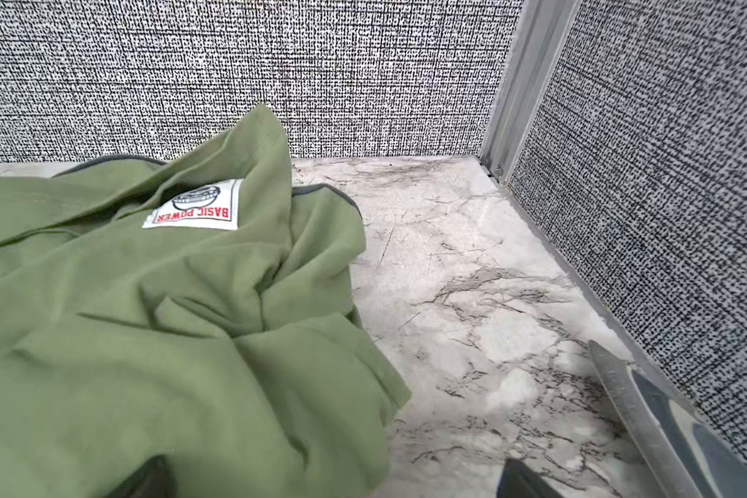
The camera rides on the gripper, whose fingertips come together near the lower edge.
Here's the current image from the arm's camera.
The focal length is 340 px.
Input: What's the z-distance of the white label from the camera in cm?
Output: 15.1 centimetres
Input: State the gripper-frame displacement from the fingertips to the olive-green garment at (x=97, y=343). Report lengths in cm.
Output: left: 6.4 centimetres, up: 3.3 centimetres and forward: 1.5 centimetres
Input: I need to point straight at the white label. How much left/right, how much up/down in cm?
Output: left: 5.8 centimetres and up: 4.9 centimetres
